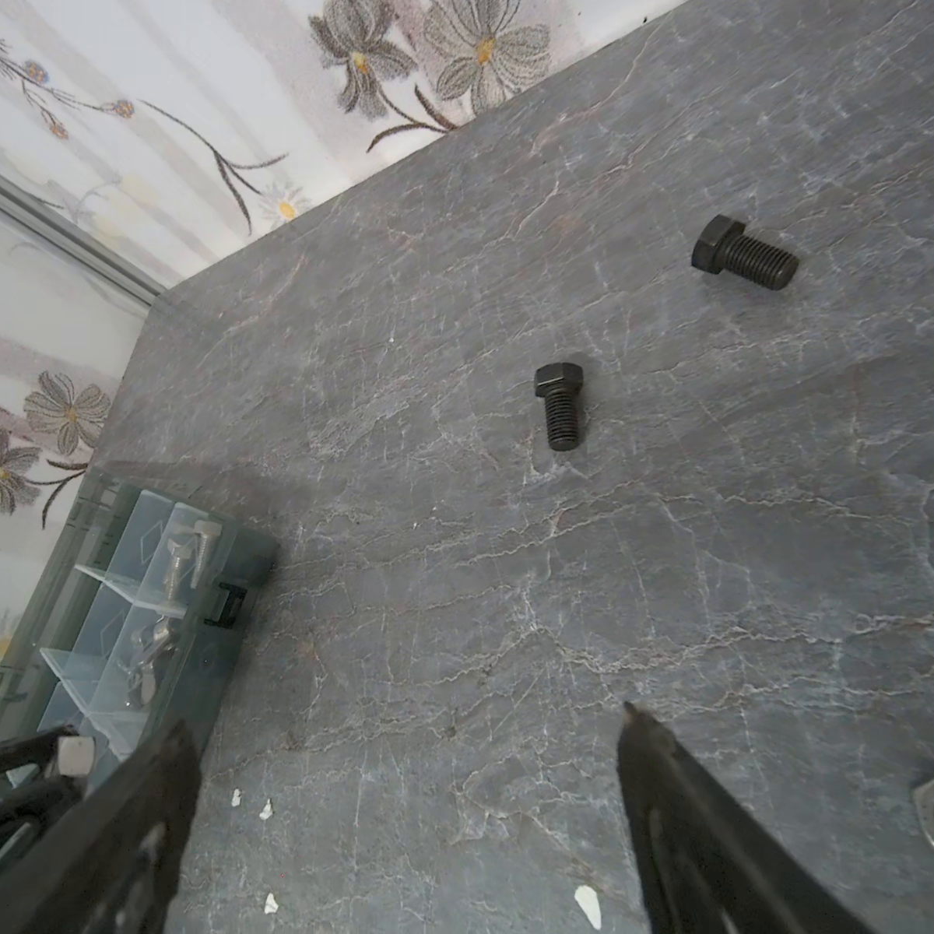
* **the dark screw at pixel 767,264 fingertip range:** 25 centimetres
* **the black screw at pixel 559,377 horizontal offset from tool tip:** Right 8 centimetres
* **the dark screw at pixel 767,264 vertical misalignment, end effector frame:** Up 5 centimetres
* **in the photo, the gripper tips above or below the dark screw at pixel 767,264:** Below
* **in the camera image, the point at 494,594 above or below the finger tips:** Above
